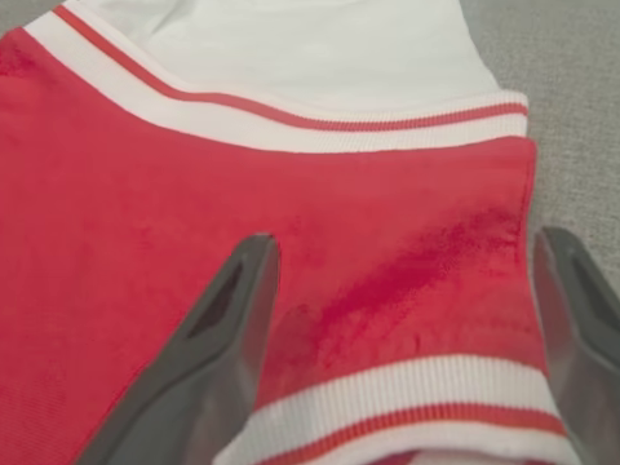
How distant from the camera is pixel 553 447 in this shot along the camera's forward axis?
105mm

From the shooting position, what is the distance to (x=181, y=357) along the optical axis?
0.087 meters

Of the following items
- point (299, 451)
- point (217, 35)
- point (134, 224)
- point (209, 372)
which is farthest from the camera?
point (217, 35)

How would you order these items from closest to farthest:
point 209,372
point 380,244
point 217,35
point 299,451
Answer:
point 209,372 → point 299,451 → point 380,244 → point 217,35

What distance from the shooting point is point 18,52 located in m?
0.203

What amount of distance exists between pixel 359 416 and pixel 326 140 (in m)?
0.074

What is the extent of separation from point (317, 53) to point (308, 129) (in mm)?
46

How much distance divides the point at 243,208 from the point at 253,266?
2.05 inches

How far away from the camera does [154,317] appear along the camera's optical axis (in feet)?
0.451

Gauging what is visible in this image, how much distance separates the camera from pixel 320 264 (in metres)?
0.134

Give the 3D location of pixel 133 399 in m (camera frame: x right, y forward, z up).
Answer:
(-0.020, 0.081, -0.019)

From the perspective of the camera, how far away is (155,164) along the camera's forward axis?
16.7cm

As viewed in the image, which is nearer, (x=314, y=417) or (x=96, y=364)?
(x=314, y=417)

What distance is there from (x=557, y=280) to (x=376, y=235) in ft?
0.152

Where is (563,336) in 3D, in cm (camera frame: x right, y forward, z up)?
(3.5, 8.9, -1.5)

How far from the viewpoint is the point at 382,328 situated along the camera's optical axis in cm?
12.2

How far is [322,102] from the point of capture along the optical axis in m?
0.172

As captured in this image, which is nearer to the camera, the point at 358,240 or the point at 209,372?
the point at 209,372

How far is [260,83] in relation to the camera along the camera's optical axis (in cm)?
18.4

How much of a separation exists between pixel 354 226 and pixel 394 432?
4.6 cm

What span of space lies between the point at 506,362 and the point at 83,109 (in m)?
0.135

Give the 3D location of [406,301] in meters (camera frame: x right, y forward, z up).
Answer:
(0.019, 0.126, -0.013)

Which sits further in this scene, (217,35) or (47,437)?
(217,35)
